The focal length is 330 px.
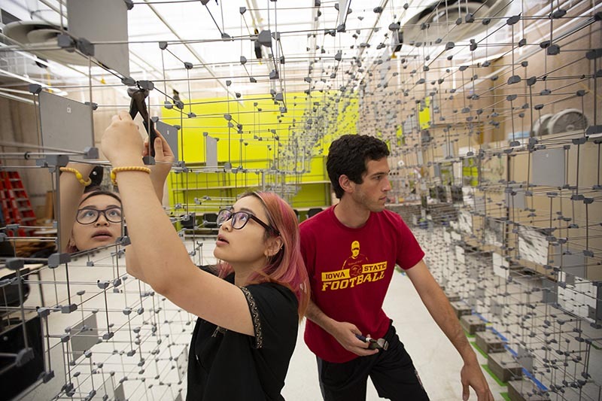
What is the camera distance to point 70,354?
4.31 ft

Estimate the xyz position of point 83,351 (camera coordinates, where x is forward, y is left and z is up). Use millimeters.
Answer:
(1101, 731, -507)

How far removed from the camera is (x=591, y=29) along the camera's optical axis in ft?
5.17

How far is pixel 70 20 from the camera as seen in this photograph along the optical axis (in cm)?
60

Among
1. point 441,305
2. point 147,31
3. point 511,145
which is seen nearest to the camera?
point 441,305

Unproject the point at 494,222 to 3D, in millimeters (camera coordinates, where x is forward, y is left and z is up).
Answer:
(2279, -1346, -152)

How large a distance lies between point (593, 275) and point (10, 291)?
239 cm

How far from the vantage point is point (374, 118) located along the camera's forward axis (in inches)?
164

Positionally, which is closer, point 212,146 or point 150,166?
point 150,166

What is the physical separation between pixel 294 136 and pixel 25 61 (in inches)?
93.3

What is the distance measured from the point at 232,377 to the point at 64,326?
0.98 metres

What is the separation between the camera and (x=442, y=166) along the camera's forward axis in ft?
9.65

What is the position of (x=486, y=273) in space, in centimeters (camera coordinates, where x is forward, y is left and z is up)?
(344, -194, -76)

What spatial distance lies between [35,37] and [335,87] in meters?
3.74

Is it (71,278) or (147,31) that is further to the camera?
(147,31)

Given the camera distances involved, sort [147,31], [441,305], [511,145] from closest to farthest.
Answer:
[441,305], [511,145], [147,31]

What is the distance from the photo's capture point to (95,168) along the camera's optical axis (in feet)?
2.88

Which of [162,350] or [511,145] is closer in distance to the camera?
[511,145]

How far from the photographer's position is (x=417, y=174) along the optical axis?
12.3 feet

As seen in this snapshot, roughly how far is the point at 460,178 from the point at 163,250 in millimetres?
2761

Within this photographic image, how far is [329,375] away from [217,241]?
83 centimetres

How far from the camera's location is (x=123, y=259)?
2.48m

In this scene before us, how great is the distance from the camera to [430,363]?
2.17 m
